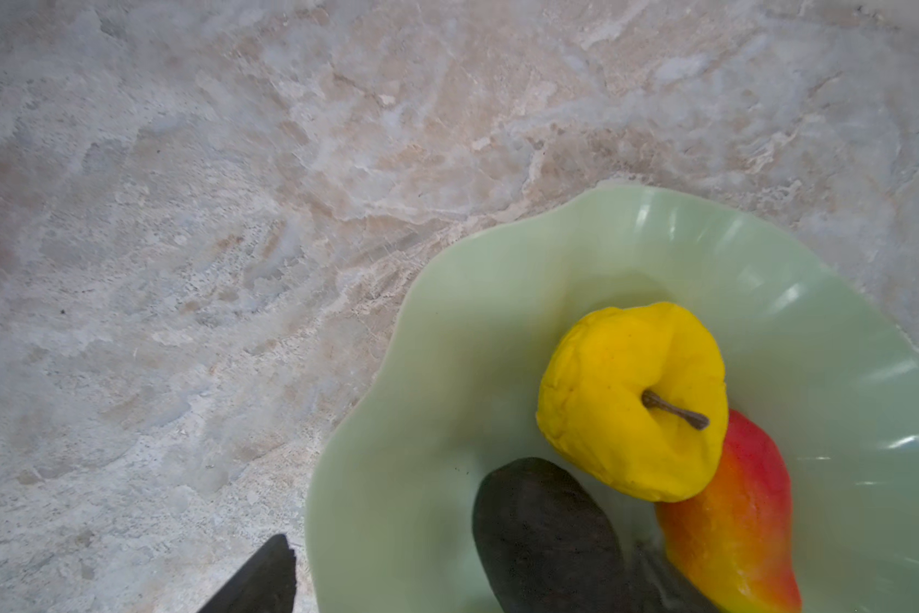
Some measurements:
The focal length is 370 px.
Q1. Which way is the bumpy yellow fruit @ (608, 408) from the fingertips, left or right, and how far in centimetres? Return JSON. Positive means left.
A1. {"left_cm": -4.6}

Q2. How far left or right of the fingertips is the fruit bowl @ (648, 238) in centimetres? Return JSON. Positive means left.
A2. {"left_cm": -6.8}

Q3. What's the forward offset of the red-to-yellow mango @ (739, 528) from the fingertips along the tool axis in centimetres? Return JSON.
A3. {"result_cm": 3.1}

Q4. Gripper needs to face the blackish oval fruit @ (547, 556). What's the shift across and up/down in centimetres? Return JSON. Positive means left and down.
A4. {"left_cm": -2.3, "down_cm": 2.2}

Q5. Which side of the fingers is the red-to-yellow mango @ (739, 528) on, and how far over in centimetres? Return JSON. Positive means left.
A5. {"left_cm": -9.9}

Q6. how much further does the gripper need to advance to be level with the bumpy yellow fruit @ (608, 408)
I need it in centimetres. Return JSON.
A6. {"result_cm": 4.0}

